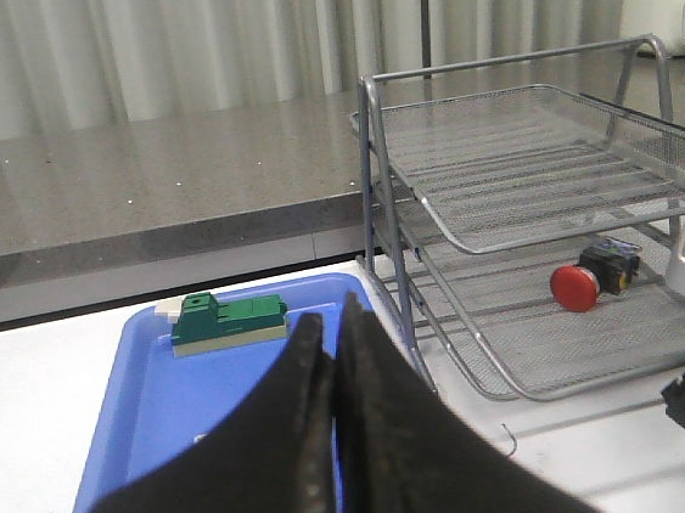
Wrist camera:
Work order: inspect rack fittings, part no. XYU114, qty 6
I need to know which of the point located at 593,278 and pixel 439,421 is farther from the camera.

the point located at 593,278

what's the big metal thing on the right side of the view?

It's a wire rack with mesh shelves.

Tell me the distance from the viewpoint to the blue tray located at 157,404.

22.3 inches

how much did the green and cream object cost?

Can't tell its price from a photo.

How far is pixel 308,480 from where the picture was taken?

2.6 inches

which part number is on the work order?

XYU114

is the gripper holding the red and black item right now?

No, it isn't.

